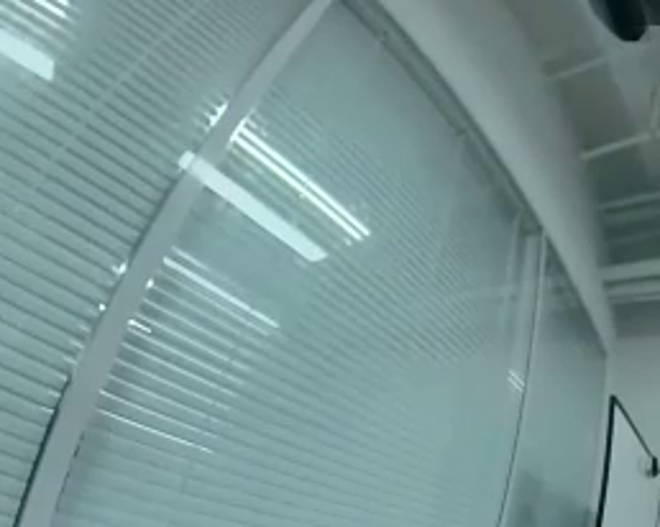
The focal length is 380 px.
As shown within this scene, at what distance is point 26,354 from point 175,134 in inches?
14.11

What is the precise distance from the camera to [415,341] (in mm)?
801

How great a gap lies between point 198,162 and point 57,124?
197 mm

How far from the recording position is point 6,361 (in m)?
0.338

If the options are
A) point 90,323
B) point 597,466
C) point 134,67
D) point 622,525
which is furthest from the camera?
point 597,466

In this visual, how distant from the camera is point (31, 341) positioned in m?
0.363

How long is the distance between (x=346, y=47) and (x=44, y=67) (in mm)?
654

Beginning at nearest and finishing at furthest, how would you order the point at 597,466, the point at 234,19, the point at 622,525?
1. the point at 234,19
2. the point at 622,525
3. the point at 597,466

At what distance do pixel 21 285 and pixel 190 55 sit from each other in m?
0.440

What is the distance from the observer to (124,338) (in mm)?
436

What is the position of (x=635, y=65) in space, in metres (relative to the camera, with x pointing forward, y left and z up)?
(1.587, -1.442, 1.049)

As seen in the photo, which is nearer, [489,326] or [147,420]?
[147,420]

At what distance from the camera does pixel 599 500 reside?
2.518ft

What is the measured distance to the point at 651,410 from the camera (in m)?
1.660

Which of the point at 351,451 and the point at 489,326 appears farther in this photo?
the point at 489,326

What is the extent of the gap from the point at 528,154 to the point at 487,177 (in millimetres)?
387

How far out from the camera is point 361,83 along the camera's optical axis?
0.899 meters

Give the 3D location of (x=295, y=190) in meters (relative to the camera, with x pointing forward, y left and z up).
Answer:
(0.681, 0.059, 0.127)

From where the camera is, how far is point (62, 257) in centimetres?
41.1

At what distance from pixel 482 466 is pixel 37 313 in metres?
1.008

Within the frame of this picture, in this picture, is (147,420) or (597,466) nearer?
(147,420)

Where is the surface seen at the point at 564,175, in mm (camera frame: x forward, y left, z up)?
(1758, -1115, 472)

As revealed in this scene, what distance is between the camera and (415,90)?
1060 mm
